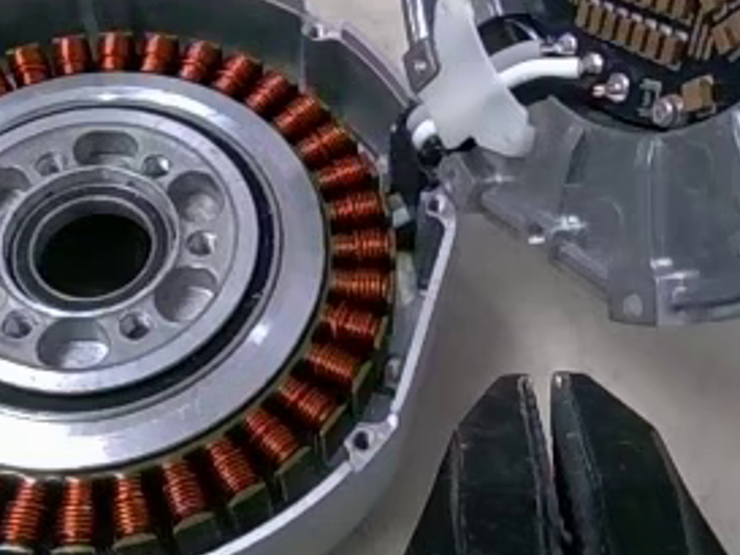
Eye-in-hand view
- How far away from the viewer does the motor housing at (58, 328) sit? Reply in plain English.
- I'd say 13.4 centimeters.
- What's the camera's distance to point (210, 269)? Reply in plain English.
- Point (210, 269) sits about 13.8 centimeters away.
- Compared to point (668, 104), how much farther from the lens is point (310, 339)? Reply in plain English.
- by 2.3 centimeters
